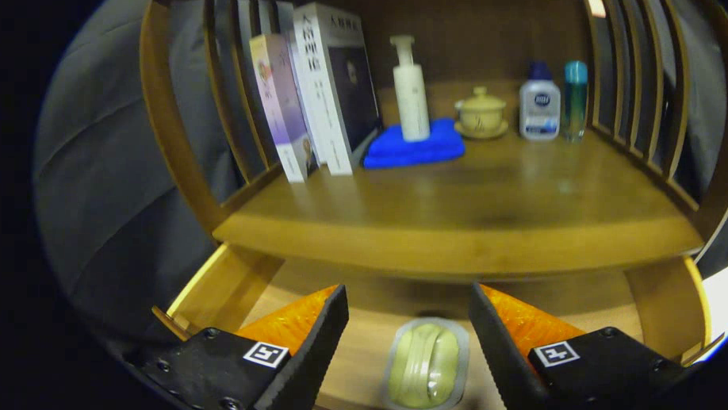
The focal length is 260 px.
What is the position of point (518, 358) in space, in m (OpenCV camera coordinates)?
(0.049, 0.063, 0.063)

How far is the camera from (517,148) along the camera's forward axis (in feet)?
1.011

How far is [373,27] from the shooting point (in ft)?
1.186

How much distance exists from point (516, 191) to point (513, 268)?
11.0 cm

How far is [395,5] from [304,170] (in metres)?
0.363

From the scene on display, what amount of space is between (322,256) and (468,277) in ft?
0.393

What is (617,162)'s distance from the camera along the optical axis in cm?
21.0

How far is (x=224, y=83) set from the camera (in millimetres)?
282

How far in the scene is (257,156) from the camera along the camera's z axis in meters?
0.366

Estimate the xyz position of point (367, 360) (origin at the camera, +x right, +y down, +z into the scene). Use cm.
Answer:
(-0.6, 18.8, 22.9)

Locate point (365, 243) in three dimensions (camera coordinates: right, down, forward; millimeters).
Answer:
(1, 37, 220)

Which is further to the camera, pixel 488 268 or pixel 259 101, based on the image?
pixel 259 101

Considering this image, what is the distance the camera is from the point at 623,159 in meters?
0.210

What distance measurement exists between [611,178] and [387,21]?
0.451 metres

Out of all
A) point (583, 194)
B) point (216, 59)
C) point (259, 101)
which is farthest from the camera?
point (259, 101)

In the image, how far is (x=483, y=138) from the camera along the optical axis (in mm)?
344

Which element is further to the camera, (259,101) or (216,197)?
(259,101)

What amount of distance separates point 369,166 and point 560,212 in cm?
24.0

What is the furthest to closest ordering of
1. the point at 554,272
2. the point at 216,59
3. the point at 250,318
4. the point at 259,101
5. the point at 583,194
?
the point at 259,101
the point at 250,318
the point at 216,59
the point at 583,194
the point at 554,272

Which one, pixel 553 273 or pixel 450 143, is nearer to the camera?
pixel 553 273

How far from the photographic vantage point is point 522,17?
0.255 meters

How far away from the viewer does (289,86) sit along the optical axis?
30.9 centimetres

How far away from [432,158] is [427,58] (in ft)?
0.749
